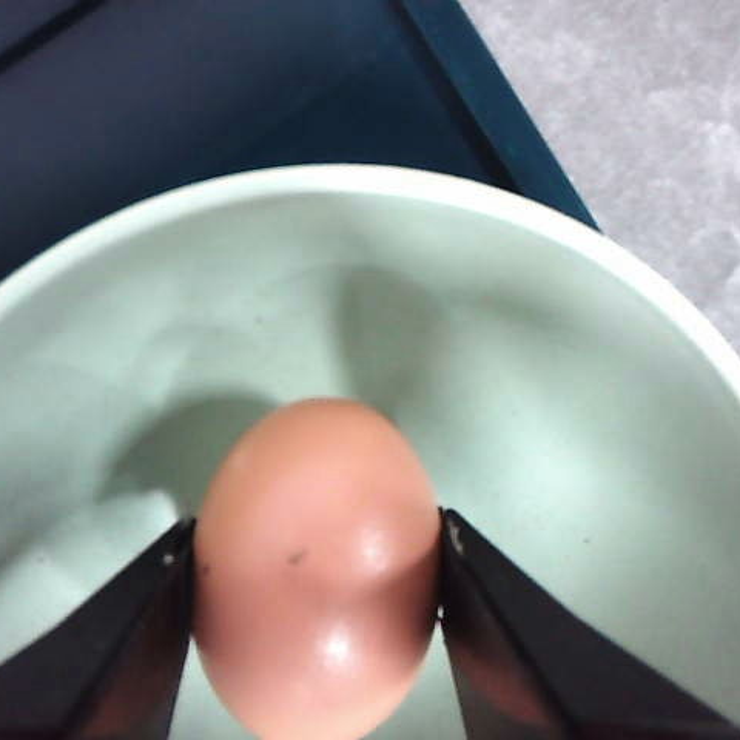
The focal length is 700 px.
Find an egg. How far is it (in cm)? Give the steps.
Location: (318, 535)
Edges: (196, 569), (437, 569)
Apparent size = 437 - 196 = 241 px
Actual size ~ 3.7 cm
Distance = focal length * actual size / apparent size = 700 * 3.7 / 241 = 10.7 cm
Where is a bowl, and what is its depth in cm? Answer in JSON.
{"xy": [574, 409], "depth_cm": 12.2}
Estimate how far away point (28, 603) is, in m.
0.12
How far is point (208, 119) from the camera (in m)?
0.14
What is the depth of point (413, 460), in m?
0.12
